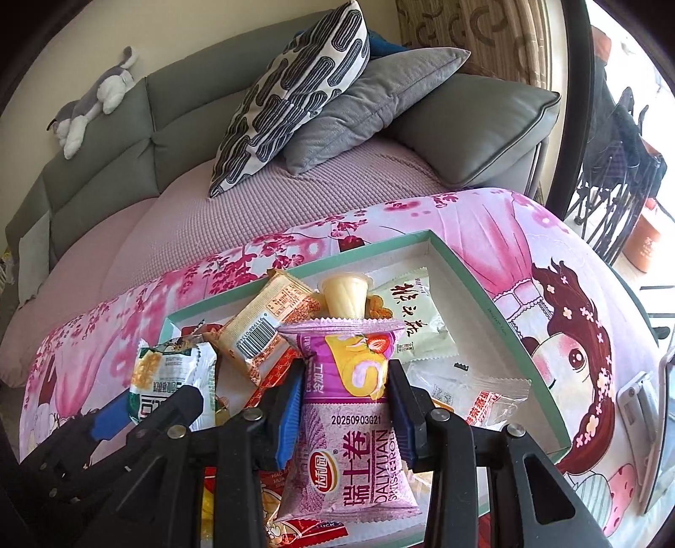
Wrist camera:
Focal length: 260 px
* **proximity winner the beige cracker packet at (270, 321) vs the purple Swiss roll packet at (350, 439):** purple Swiss roll packet
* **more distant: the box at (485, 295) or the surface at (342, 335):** box at (485, 295)
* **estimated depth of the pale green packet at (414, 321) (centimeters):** 19
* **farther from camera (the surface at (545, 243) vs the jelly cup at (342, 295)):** surface at (545, 243)
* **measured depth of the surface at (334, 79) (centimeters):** 29
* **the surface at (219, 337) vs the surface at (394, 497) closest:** surface at (394, 497)
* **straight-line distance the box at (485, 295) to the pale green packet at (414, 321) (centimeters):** 6
